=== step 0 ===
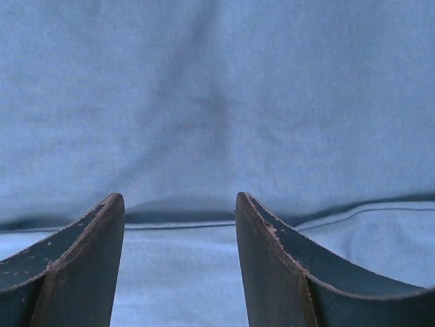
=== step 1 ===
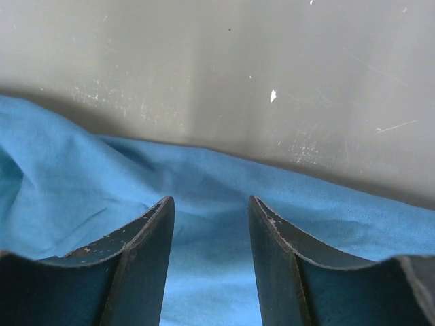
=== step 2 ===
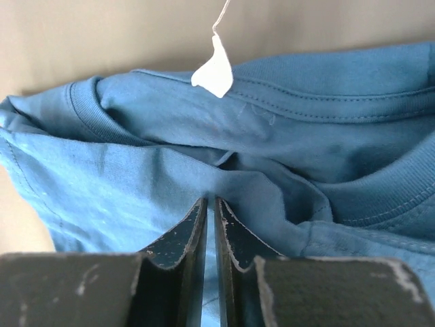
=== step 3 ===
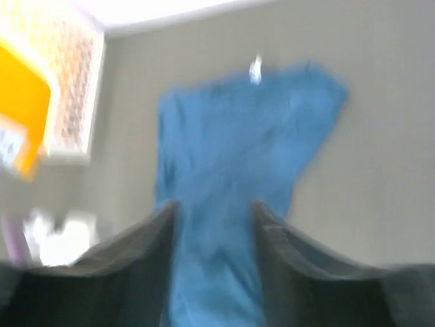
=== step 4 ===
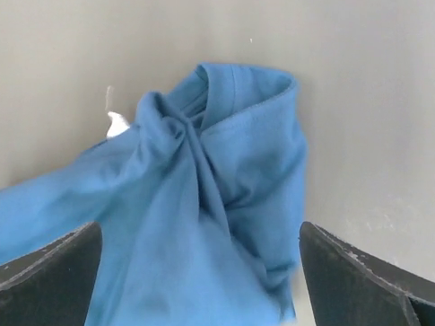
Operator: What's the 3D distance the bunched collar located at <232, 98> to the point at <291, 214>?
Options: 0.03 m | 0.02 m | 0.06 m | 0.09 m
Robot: 0.09 m
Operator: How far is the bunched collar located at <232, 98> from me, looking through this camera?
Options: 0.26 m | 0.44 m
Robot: 0.26 m
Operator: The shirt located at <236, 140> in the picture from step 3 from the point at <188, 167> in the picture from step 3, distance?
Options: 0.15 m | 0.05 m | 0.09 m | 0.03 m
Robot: 0.09 m
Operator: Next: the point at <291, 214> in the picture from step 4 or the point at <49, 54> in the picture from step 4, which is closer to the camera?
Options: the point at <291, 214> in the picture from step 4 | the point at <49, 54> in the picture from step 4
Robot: the point at <291, 214> in the picture from step 4
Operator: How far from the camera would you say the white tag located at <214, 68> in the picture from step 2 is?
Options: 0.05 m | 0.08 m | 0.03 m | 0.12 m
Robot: 0.12 m
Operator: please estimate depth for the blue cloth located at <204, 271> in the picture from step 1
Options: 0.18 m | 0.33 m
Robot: 0.18 m
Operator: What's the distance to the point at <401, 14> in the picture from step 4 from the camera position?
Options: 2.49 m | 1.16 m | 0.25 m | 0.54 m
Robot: 0.25 m
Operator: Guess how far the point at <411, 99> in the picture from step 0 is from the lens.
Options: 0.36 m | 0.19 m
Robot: 0.19 m
